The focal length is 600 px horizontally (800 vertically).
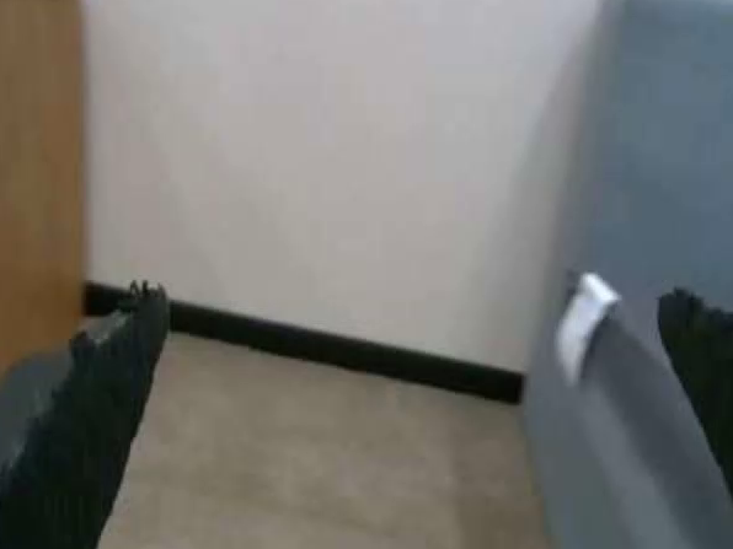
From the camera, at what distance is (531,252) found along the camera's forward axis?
1.055m

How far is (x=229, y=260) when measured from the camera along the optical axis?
108.9 cm

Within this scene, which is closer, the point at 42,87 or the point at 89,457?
the point at 89,457

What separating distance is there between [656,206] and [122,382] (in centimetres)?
89.0

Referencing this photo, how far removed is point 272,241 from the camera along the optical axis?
107.7 centimetres

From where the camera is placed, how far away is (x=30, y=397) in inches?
3.44

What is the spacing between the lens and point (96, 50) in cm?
102.5

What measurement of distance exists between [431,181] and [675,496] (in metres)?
0.625

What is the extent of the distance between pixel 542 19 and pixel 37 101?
77.9 cm

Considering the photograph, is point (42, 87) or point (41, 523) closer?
point (41, 523)

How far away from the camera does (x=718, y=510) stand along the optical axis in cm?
43.0

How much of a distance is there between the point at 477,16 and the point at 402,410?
0.506 metres

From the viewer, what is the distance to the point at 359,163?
1.039 metres

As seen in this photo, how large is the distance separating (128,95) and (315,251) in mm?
376

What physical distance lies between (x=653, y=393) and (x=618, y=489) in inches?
3.72

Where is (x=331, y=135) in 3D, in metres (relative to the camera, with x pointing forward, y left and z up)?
(1.032, 0.059, 0.176)

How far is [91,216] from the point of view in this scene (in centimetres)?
108.6

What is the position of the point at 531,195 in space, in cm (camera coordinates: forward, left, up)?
(103.3, -28.4, 10.0)

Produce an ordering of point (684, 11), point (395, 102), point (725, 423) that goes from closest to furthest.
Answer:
point (725, 423) → point (684, 11) → point (395, 102)

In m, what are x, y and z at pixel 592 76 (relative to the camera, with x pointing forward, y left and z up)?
(0.942, -0.352, 0.230)

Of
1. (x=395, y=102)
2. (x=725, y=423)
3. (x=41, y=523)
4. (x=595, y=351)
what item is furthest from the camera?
(x=395, y=102)

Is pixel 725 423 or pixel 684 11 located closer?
pixel 725 423

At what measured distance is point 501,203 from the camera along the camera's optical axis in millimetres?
1040
